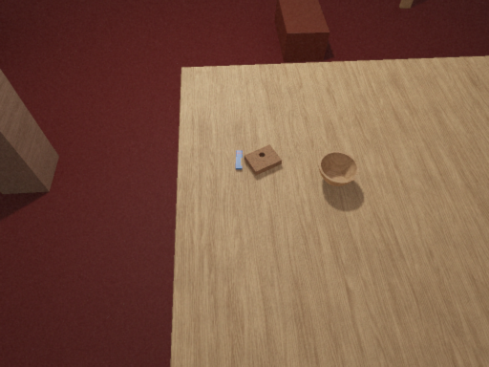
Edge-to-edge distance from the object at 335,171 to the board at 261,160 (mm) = 88
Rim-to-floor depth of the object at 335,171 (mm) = 41
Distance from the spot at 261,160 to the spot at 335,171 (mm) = 179
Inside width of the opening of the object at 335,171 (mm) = 81
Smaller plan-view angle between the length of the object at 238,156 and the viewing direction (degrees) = 1
